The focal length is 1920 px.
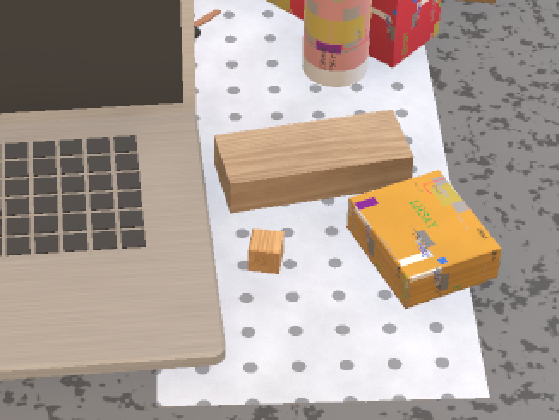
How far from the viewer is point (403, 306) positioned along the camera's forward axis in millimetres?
1250

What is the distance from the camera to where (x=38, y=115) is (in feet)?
4.451

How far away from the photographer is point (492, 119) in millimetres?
1390

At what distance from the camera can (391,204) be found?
4.198 feet

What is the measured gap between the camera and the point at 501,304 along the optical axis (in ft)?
4.121
